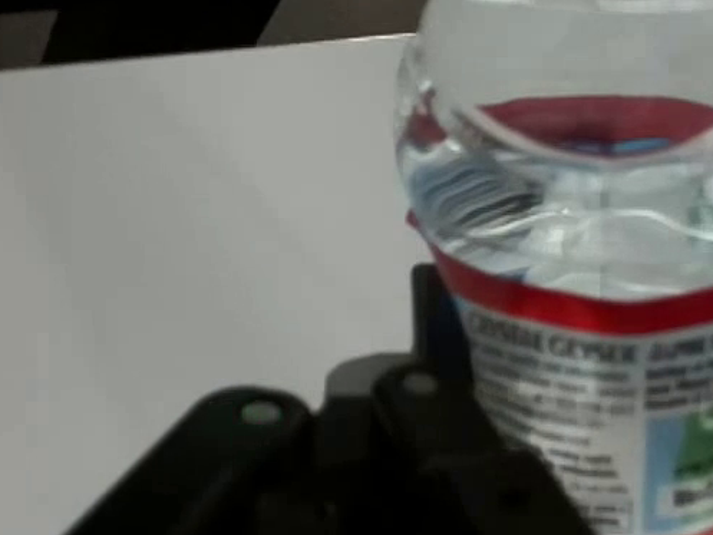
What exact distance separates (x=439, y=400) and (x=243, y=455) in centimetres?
2.5

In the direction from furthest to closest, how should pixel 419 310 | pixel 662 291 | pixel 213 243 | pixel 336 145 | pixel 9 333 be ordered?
1. pixel 336 145
2. pixel 213 243
3. pixel 9 333
4. pixel 419 310
5. pixel 662 291

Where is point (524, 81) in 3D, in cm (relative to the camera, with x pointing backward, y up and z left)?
(-13.3, 2.4, -2.2)

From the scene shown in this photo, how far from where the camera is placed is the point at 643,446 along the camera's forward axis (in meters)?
0.14

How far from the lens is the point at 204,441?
0.378 feet

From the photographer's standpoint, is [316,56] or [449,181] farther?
[316,56]

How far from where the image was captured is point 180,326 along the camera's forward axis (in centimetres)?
28.5

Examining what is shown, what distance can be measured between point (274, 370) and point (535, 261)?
0.544ft

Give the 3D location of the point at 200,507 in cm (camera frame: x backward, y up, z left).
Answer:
(-10.4, -2.3, 1.5)

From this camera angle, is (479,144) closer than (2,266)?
Yes

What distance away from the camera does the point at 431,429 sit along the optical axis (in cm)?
11.5

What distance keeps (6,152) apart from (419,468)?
217mm

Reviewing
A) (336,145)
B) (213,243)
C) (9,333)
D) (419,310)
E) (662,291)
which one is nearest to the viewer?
(662,291)

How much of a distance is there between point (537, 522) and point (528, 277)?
0.04 metres

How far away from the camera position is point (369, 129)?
13.70 inches

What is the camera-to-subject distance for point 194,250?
0.30 meters

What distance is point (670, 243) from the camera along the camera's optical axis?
0.13 m

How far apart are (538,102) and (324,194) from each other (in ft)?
0.65

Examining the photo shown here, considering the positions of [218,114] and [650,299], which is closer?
[650,299]

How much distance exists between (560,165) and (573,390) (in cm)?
2.9

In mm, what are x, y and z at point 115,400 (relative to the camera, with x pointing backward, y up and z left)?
(-267, -33, 60)

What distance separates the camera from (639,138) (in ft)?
0.42

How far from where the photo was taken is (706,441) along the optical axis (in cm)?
13.6
